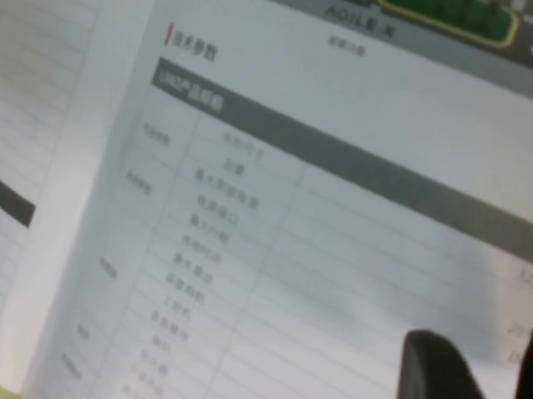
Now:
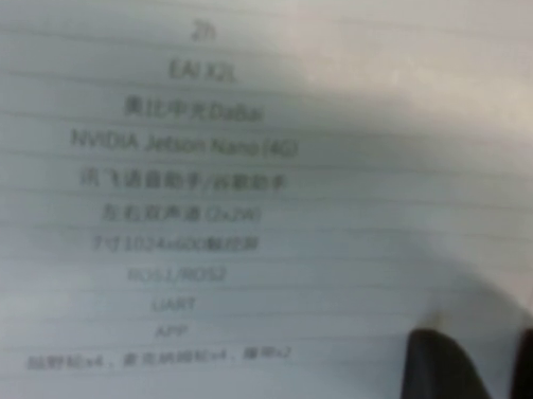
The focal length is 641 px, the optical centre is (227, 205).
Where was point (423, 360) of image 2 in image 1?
on the gripper
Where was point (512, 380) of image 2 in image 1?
on the gripper
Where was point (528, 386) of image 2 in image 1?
on the gripper
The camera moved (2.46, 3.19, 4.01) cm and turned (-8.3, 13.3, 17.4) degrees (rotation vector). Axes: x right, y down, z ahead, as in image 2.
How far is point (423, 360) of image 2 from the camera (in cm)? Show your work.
Same point in image 1: it moves with the camera, so can't triangulate
Depth by eye ~ 10.3 cm
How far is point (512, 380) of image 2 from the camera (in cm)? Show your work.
Same point in image 1: it moves with the camera, so can't triangulate
Depth by eye ~ 11.7 cm
